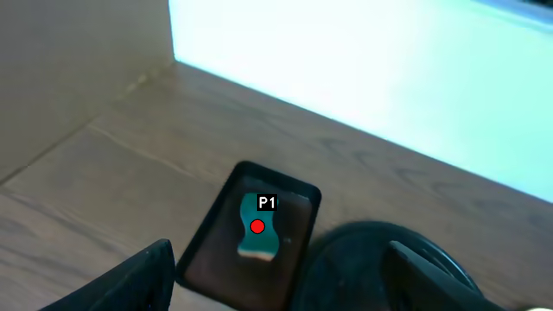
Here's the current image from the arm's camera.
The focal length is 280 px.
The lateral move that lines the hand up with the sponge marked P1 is 4 cm to the left.
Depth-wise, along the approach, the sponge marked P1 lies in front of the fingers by 33 cm.
